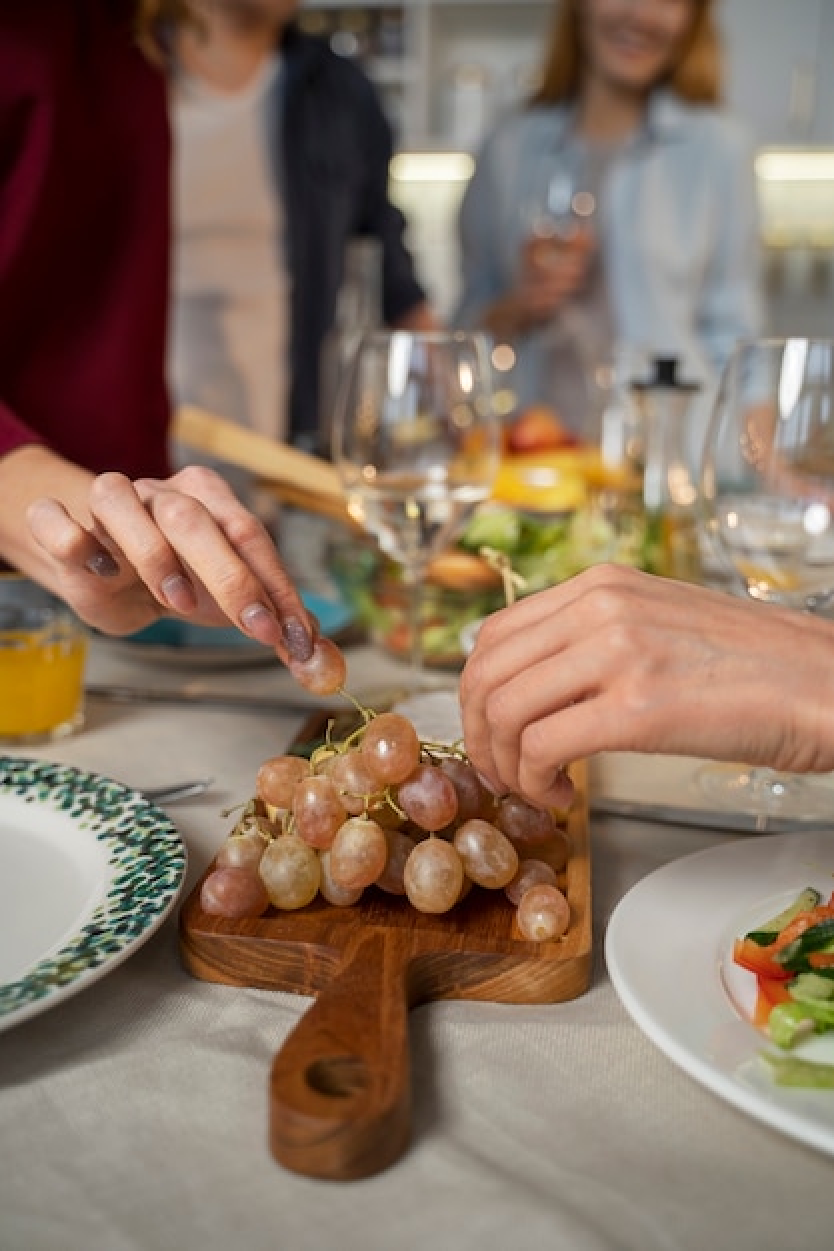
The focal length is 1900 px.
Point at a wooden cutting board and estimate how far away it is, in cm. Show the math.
Position in the image: (377, 998)
Endpoints: (273, 1066), (589, 882)
Span in the image = sqrt((589 - 273)**2 + (1066 - 882)**2) = 366 px
Physical span ~ 14.8 cm
Depth = focal length * physical span / span in the image = 1900 * 14.8 / 366 = 76.8 cm
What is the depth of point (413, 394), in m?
1.099
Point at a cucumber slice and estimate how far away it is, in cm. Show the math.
Position in the image: (785, 918)
Endpoints: (751, 940), (819, 892)
Span in the image = sqrt((819 - 751)**2 + (940 - 892)**2) = 83 px
Physical span ~ 3.4 cm
Depth = focal length * physical span / span in the image = 1900 * 3.4 / 83 = 77.8 cm
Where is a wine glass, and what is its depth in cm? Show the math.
Position in the image: (417, 446)
Endpoints: (413, 686), (421, 334)
Span in the image = sqrt((421 - 413)**2 + (686 - 334)**2) = 352 px
Physical span ~ 20.5 cm
Depth = focal length * physical span / span in the image = 1900 * 20.5 / 352 = 110.7 cm
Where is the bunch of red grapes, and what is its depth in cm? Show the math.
Position in the image: (389, 832)
Endpoints: (237, 824), (569, 844)
Span in the image = sqrt((569 - 237)**2 + (844 - 824)**2) = 333 px
Physical span ~ 14.0 cm
Depth = focal length * physical span / span in the image = 1900 * 14.0 / 333 = 79.9 cm
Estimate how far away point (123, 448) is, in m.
1.479
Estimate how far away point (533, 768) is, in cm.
76.6
